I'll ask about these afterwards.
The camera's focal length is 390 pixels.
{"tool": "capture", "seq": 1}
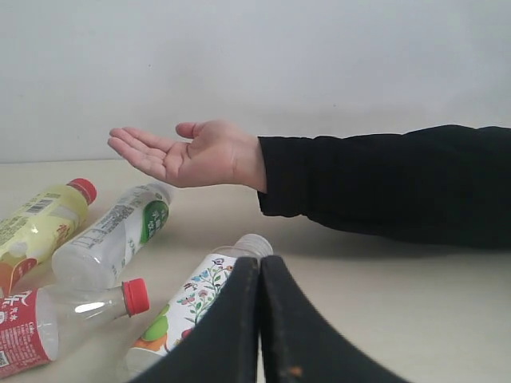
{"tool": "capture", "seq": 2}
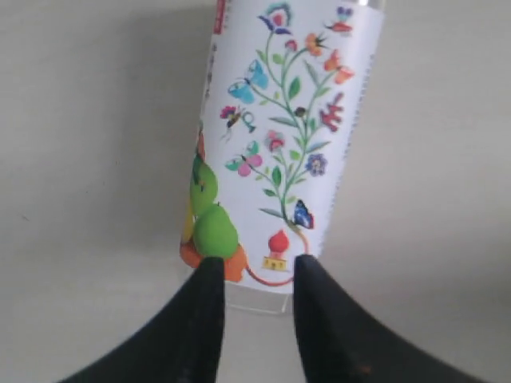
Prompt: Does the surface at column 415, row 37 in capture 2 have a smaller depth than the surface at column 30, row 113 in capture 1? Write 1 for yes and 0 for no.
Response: 1

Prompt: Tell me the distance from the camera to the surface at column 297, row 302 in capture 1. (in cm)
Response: 8.9 cm

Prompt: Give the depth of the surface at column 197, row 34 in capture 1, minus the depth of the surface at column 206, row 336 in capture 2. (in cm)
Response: 53.4 cm

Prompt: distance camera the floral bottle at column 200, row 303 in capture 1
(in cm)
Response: 31.2 cm

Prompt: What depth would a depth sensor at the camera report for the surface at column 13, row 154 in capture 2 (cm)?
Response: 21.0 cm

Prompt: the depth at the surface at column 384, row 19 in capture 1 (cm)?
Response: 59.9 cm

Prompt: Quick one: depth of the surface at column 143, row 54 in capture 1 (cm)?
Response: 64.2 cm

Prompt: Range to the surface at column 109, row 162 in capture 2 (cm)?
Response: 20.7 cm

